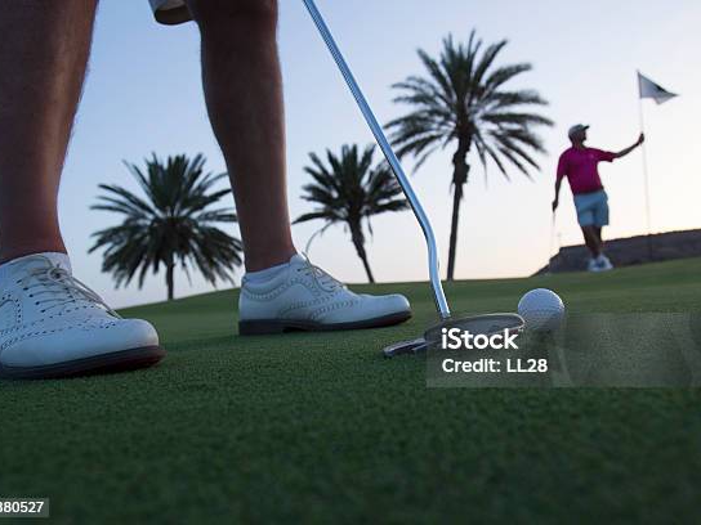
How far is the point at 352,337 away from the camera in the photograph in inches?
79.0

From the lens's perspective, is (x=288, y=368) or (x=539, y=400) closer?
(x=539, y=400)

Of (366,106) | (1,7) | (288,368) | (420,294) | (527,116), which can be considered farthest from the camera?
(527,116)

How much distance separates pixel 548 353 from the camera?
120cm

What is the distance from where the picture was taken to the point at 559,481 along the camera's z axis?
1.77 ft

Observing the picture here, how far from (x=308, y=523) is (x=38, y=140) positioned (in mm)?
1398

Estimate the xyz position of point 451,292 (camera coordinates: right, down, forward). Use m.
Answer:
(1.36, 0.41, 8.87)

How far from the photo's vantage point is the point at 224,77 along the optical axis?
2.36 metres

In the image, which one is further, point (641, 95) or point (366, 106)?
point (641, 95)

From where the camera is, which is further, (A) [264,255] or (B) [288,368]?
(A) [264,255]

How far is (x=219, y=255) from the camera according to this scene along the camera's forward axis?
24054mm

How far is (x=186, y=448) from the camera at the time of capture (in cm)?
71

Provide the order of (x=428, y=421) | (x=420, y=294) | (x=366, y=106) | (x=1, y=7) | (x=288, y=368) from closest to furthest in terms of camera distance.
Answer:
(x=428, y=421) < (x=288, y=368) < (x=1, y=7) < (x=366, y=106) < (x=420, y=294)

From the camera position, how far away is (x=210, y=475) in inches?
24.3

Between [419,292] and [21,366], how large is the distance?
8.49 metres

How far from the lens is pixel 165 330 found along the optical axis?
4471 mm

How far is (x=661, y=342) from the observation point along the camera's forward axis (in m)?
1.23

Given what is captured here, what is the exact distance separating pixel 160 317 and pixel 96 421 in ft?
25.3

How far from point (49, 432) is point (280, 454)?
0.35m

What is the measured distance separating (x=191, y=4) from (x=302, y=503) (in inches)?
84.0

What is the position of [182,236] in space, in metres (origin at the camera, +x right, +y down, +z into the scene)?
(-6.03, -0.95, 23.78)

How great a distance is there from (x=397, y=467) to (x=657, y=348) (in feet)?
2.43

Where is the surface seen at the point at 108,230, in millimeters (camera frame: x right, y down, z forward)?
(-8017, -1048, 22017)
